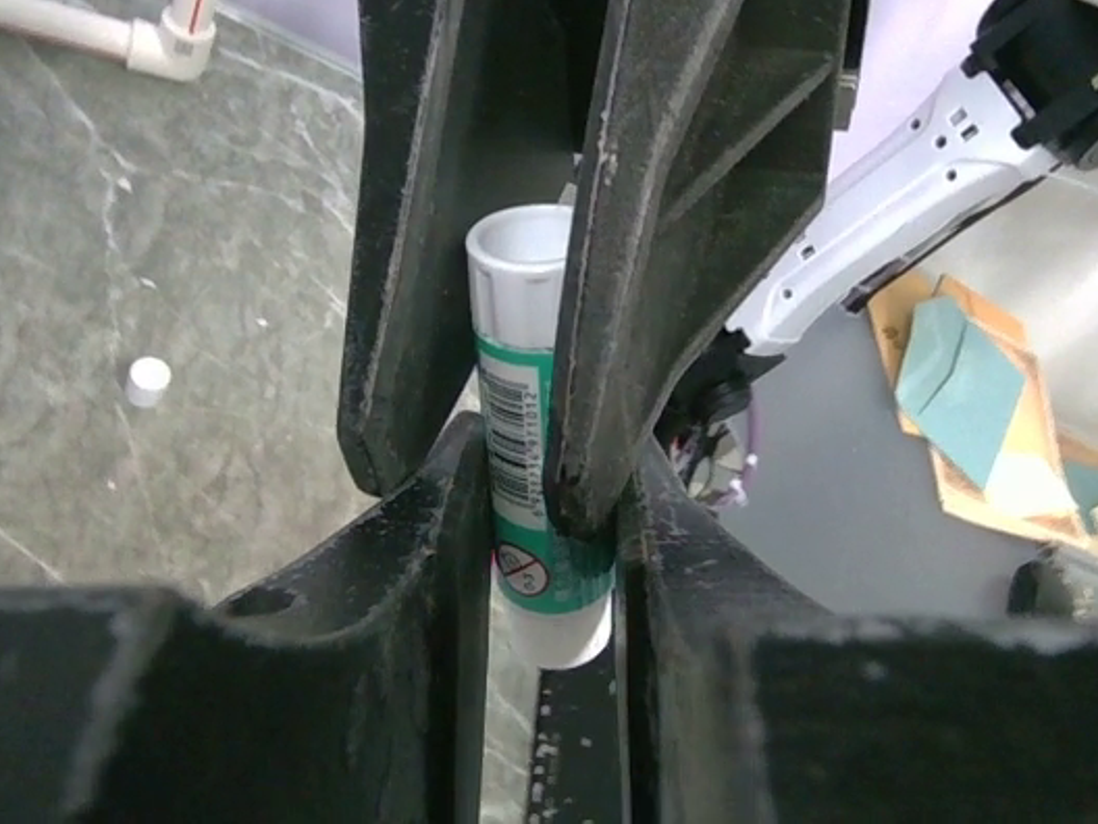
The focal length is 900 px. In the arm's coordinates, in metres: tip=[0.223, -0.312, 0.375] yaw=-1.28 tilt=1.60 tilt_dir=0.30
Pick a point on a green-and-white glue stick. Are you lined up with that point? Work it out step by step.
Green-and-white glue stick: pixel (523, 429)
Where the gripper would land, going straight down: (564, 435)
Offset right in the picture: about -0.017 m
Offset up in the picture: about -0.018 m
Picture right, in the arm's axes = (cos(yaw), sin(yaw)) = (cos(-1.28), sin(-1.28)) = (0.287, -0.958)
Picture up, in the arm's axes = (-sin(yaw), cos(yaw)) = (0.958, 0.287)
Move = offset right * picture right + offset up * picture up = -0.017 * (0.287, -0.958) + (-0.018) * (0.958, 0.287) = (-0.022, 0.011) m
Goal = tip + move = (0.223, -0.312) + (-0.022, 0.011) = (0.201, -0.301) m
Distance to move = sqrt((-0.022)^2 + 0.011^2) = 0.025 m
Lined up (within 0.02 m)? 0.025 >= 0.02, so no
